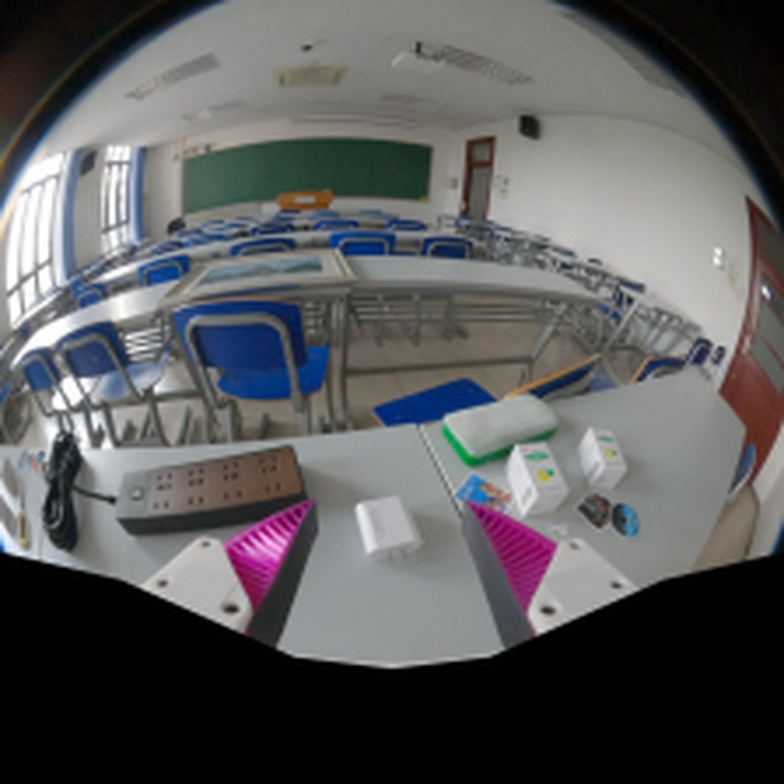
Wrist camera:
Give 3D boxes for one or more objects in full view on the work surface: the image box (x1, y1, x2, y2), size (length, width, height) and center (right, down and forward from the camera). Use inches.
- small white box: [508, 441, 570, 514], [2.9, 1.9, 1.8], [6.1, 4.0, 12.0] in

